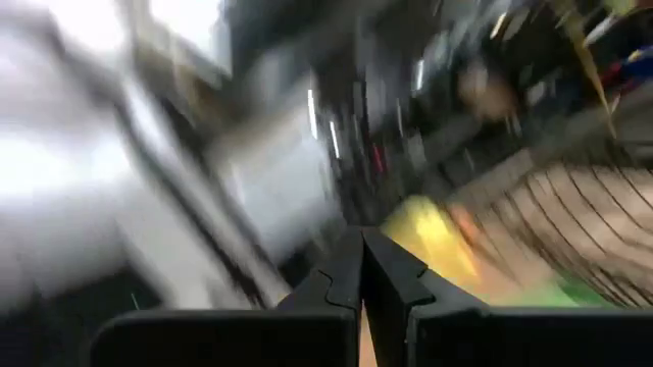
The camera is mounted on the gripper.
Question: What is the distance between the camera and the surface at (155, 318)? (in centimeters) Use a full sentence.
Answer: The camera sees the surface at (155, 318) at a depth of 3.5 cm.

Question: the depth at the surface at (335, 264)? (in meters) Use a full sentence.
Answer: The camera is separated from the surface at (335, 264) by 0.077 m.

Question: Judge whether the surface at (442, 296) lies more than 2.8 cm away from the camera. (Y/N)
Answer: Y

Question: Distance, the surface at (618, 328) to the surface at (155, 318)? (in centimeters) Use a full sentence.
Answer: Taking depth into account, the surface at (618, 328) and the surface at (155, 318) are 4.9 cm apart.

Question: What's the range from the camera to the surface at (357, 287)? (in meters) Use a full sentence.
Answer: Seen from the camera, the surface at (357, 287) lies at a depth of 0.068 m.

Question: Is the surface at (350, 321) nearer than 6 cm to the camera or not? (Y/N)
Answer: Y

